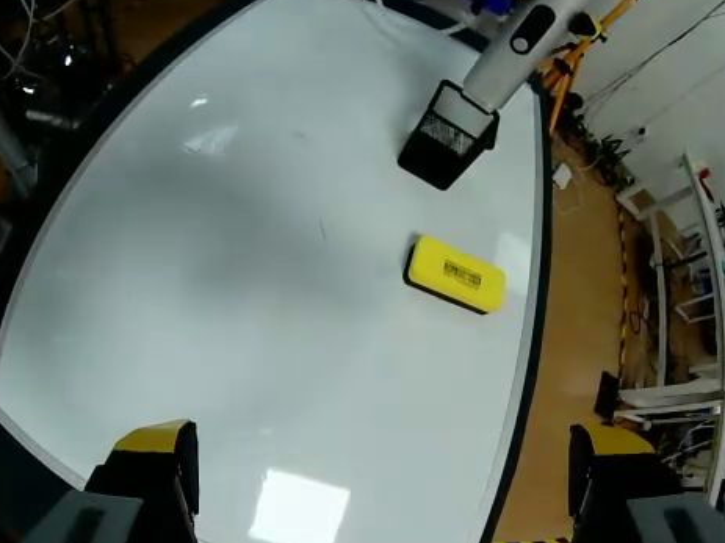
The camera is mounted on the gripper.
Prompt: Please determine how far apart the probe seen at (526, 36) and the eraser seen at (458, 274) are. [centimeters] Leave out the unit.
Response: 24.7

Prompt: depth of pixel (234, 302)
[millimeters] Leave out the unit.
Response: 285

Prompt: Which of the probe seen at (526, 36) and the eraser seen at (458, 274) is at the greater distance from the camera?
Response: eraser

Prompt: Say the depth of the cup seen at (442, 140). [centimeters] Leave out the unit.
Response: 32.2

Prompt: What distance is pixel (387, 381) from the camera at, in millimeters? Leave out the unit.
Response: 300

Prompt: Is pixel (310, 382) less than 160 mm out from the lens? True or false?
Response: False.

